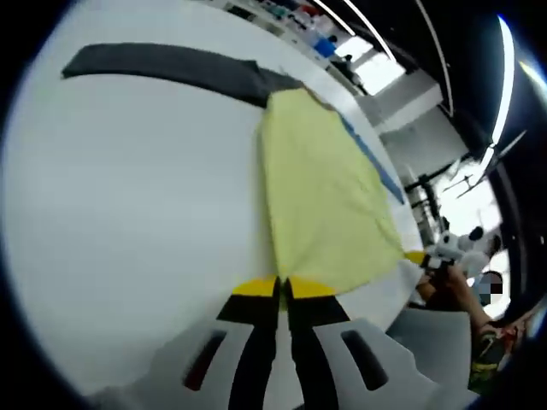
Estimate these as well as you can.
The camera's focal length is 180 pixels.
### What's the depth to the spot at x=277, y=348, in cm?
10.3 centimeters

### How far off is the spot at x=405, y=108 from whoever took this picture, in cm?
288.9 centimeters

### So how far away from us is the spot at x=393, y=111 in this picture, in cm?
304.1 centimeters

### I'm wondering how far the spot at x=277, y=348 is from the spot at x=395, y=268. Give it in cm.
30.2 centimeters

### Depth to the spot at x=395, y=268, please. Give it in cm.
29.3 centimeters

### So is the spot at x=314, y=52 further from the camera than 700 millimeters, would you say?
Yes

